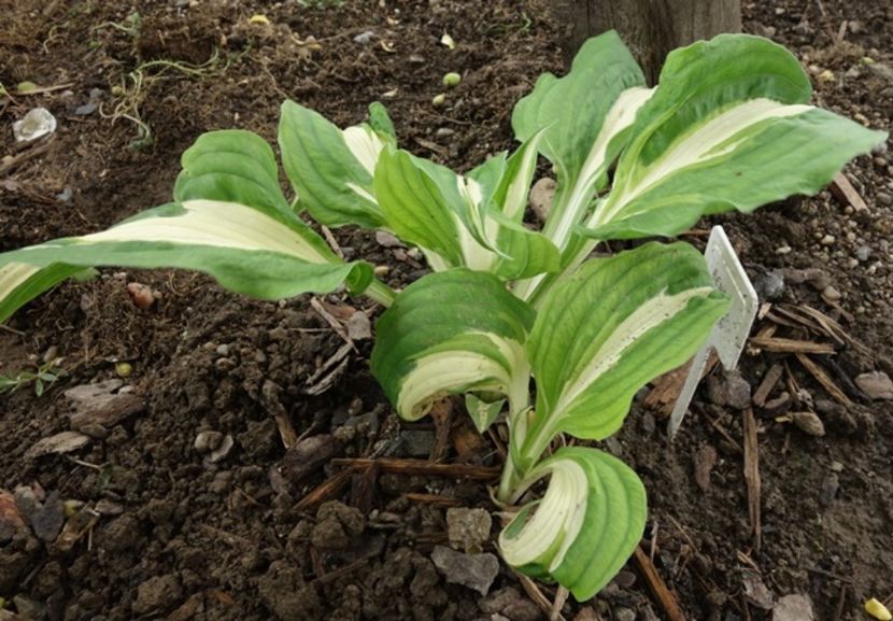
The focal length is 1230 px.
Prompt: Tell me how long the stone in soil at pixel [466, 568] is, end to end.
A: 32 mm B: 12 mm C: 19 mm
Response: A

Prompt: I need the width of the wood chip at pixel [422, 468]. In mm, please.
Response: 8 mm

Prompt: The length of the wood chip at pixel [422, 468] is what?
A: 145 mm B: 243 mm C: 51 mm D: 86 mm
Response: D

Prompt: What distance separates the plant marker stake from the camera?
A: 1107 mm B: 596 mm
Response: B

